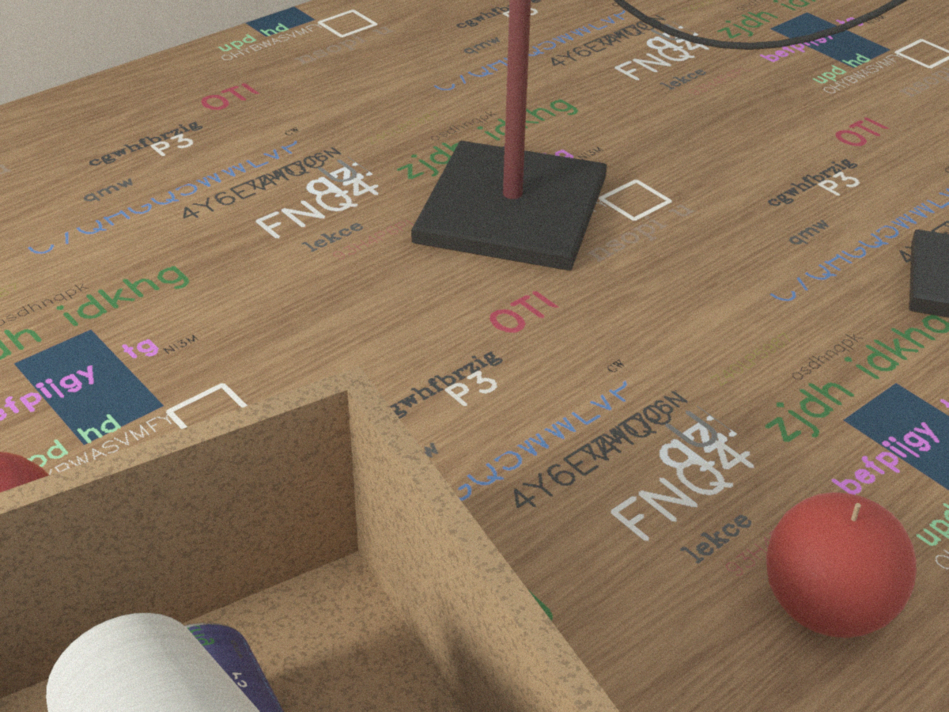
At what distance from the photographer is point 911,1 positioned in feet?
3.974

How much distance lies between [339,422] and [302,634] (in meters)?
0.113

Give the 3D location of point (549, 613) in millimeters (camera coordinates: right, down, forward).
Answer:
(39, 133, 667)

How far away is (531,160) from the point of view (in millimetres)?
966

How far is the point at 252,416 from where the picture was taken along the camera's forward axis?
1.972 ft

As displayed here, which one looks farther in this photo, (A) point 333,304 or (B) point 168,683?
(A) point 333,304

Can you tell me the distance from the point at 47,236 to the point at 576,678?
576mm

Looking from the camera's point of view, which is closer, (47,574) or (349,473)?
(47,574)

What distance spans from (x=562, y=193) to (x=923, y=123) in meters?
0.326

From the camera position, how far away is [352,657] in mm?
640

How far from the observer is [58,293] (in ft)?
2.828

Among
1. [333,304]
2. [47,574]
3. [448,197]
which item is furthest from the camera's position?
[448,197]

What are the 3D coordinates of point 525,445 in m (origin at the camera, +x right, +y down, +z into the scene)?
(0.030, 0.053, 0.759)

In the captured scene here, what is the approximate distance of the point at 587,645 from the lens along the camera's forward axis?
0.652 metres

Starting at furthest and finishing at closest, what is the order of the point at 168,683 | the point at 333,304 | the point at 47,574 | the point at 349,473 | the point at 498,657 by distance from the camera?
the point at 333,304 > the point at 349,473 > the point at 47,574 > the point at 498,657 > the point at 168,683

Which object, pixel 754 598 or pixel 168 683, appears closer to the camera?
pixel 168 683

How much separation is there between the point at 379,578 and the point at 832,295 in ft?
1.267

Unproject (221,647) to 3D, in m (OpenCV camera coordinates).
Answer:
(-0.112, 0.129, 0.570)

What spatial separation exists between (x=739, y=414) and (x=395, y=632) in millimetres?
261

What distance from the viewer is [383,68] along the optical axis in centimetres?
110.1

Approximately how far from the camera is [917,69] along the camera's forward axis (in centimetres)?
111.3

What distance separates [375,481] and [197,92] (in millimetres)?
554

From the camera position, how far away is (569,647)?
1.656 ft
